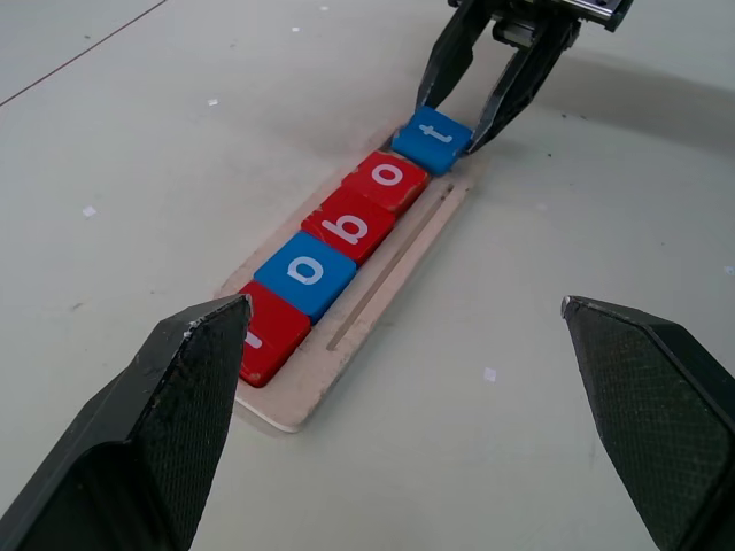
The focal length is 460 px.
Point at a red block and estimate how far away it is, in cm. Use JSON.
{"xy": [386, 178], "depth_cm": 21.9}
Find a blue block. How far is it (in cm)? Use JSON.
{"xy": [307, 272], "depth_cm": 18.8}
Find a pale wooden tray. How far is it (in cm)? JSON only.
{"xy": [289, 398], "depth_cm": 16.3}
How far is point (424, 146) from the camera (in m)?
0.22
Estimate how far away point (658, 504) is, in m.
0.07
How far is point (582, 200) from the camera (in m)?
0.23
